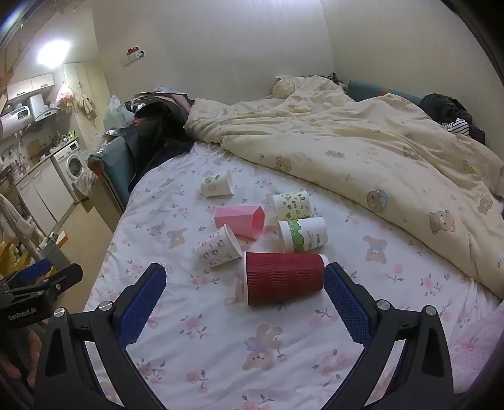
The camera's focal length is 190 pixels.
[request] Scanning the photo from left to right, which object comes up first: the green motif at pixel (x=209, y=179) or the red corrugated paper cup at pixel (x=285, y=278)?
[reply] the green motif
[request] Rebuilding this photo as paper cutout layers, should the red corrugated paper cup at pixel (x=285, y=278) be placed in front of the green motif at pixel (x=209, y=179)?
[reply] yes
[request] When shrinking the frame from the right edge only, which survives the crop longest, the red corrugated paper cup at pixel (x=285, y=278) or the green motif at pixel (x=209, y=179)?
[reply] the green motif
